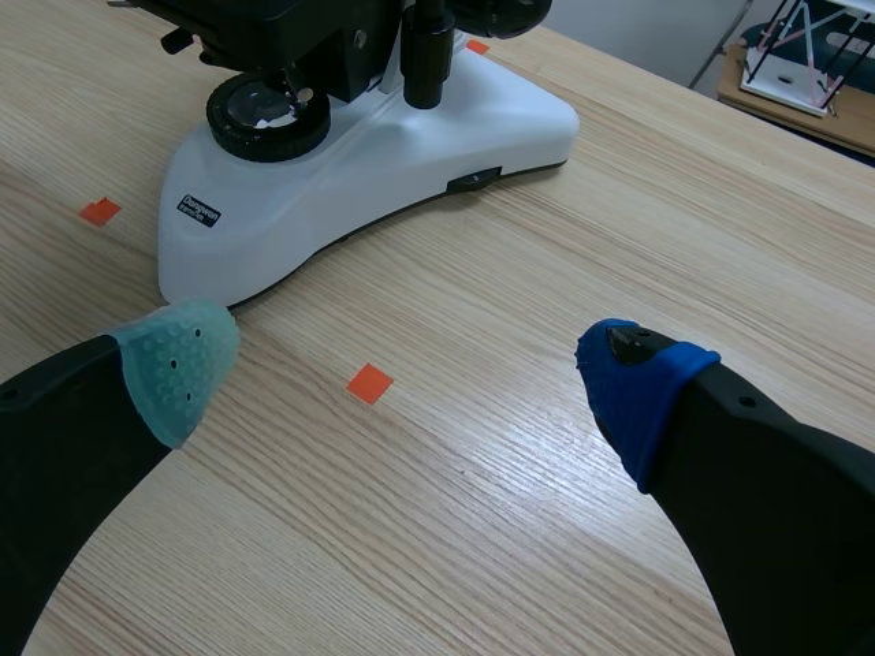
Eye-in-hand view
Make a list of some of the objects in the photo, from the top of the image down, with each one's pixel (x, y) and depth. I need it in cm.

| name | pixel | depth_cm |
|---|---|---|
| white microscope | [339, 118] | 30.0 |
| orange tape square | [97, 213] | 34.2 |
| orange tape square | [369, 384] | 30.4 |

